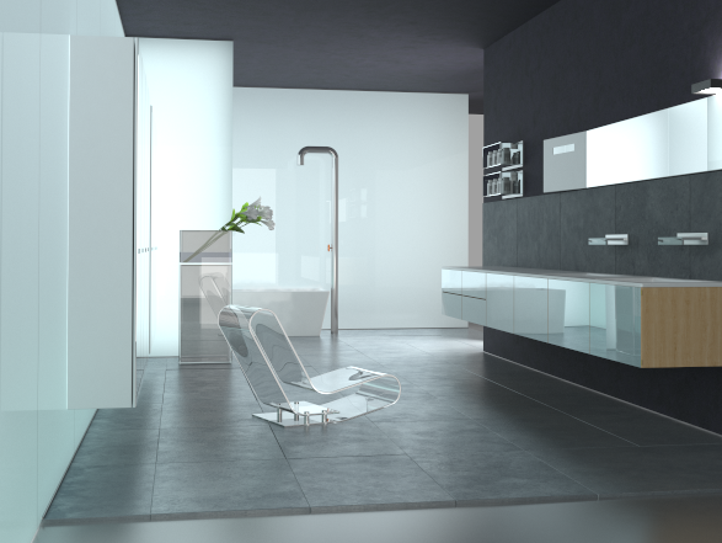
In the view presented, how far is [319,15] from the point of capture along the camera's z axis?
11.6 meters

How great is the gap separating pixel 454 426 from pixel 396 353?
5.35 m

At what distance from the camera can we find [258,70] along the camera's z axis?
1538 centimetres

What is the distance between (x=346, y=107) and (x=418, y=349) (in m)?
4.86

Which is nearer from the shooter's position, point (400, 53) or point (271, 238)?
point (400, 53)

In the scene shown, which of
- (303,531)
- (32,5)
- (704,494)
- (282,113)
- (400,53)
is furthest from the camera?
(282,113)

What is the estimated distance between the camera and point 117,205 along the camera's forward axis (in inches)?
258

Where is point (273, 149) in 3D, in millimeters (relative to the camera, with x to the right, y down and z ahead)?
(-1358, -1899, 16981)

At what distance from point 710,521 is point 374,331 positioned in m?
11.5

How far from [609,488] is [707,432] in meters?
2.07

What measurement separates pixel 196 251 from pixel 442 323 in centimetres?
620

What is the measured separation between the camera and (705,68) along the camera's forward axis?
306 inches

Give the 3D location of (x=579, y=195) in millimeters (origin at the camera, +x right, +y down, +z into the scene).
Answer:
(2073, -722, 10236)

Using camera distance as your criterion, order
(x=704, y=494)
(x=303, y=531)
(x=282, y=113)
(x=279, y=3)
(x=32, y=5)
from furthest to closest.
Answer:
(x=282, y=113), (x=279, y=3), (x=704, y=494), (x=303, y=531), (x=32, y=5)

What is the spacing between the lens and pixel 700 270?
7.85 m

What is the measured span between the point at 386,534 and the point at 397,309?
40.2 feet

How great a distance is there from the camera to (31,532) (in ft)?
16.5

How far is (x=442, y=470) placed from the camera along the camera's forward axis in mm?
6479

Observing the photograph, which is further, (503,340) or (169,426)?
(503,340)

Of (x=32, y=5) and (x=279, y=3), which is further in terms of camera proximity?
(x=279, y=3)

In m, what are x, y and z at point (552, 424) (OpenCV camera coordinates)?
(1.43, 1.14, 8.14)

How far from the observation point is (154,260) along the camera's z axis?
36.5 ft

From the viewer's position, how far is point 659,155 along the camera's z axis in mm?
8462
